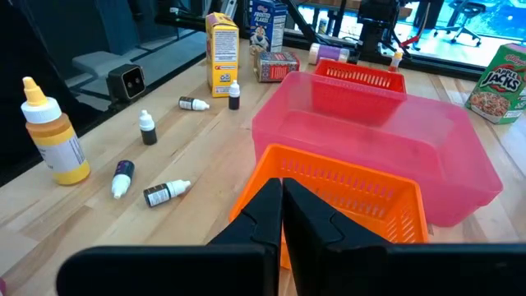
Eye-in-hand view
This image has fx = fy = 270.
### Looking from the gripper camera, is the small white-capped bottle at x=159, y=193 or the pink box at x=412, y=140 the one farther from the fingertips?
The pink box

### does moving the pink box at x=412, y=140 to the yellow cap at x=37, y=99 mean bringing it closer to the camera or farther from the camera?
Closer

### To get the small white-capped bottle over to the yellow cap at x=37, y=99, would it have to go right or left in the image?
Left

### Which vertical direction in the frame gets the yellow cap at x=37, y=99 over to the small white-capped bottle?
Down

